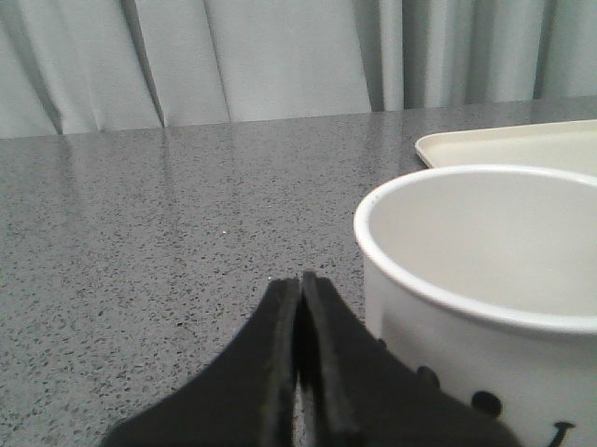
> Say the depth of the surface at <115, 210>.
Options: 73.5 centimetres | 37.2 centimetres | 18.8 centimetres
37.2 centimetres
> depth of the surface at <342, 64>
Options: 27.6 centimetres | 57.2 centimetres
57.2 centimetres
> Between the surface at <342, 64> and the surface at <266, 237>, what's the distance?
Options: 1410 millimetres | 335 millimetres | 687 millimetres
335 millimetres
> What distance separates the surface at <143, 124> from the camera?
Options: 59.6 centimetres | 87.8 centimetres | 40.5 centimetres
59.6 centimetres
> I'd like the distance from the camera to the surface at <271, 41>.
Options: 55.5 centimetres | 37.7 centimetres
55.5 centimetres
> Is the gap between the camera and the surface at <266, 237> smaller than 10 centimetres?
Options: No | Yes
No
